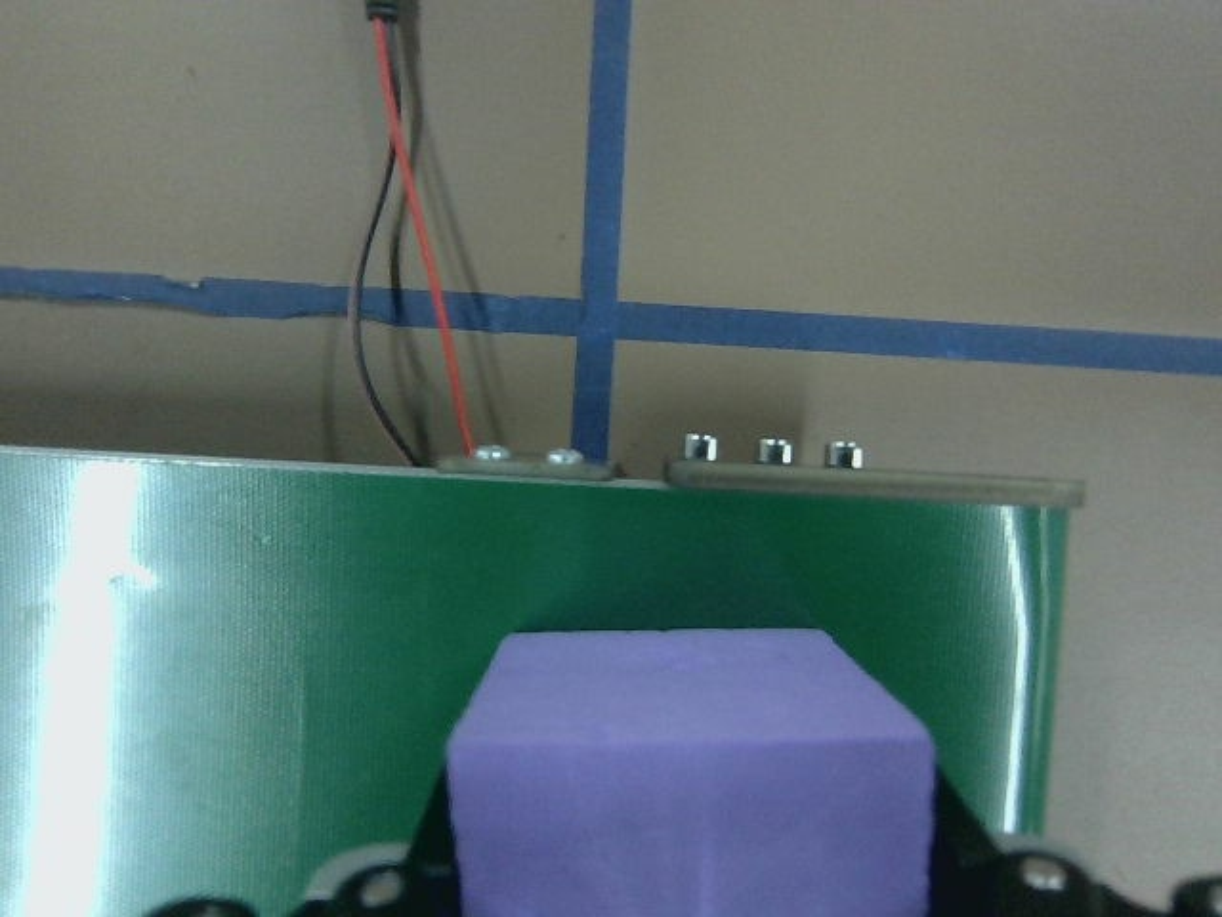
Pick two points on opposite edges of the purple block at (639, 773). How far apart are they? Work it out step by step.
Physical size ≈ 7.0 cm
Opposite edges: (449, 773), (932, 773)
Size in the image = 932 - 449 = 483 px
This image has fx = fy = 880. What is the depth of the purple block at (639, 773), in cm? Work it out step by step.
Distance from the camera = focal length × physical size / size in the image = 880 × 7.0 / 483 = 12.8 cm
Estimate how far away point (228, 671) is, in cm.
17.1
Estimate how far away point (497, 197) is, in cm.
23.6
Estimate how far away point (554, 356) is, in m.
0.238
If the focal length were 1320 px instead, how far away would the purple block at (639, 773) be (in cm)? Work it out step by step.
Distance from the camera = focal length × physical size / size in the image = 1320 × 7.0 / 483 = 19.1 cm
